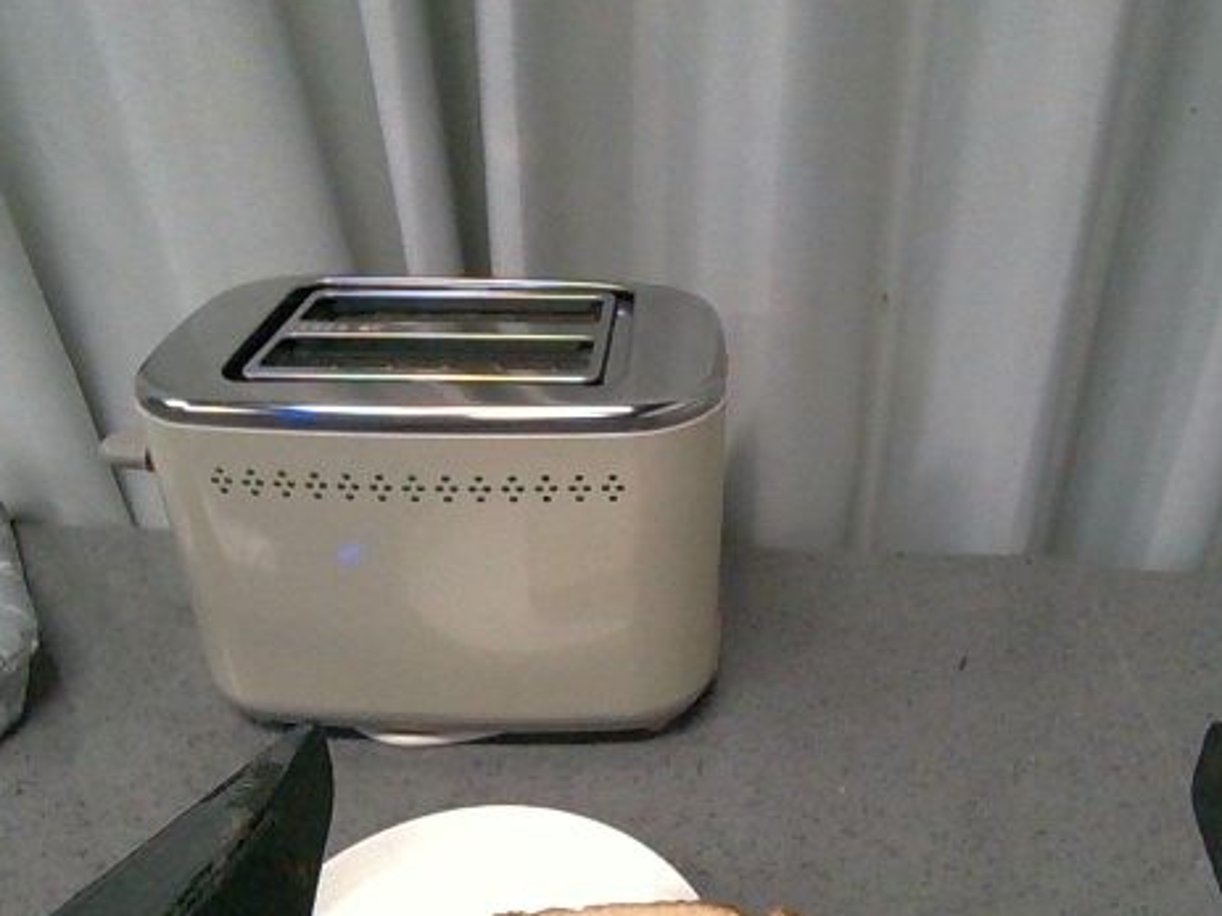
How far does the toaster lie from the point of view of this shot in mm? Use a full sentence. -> Along the camera's viewing axis, the toaster is 427 millimeters out.
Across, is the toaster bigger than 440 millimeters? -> No.
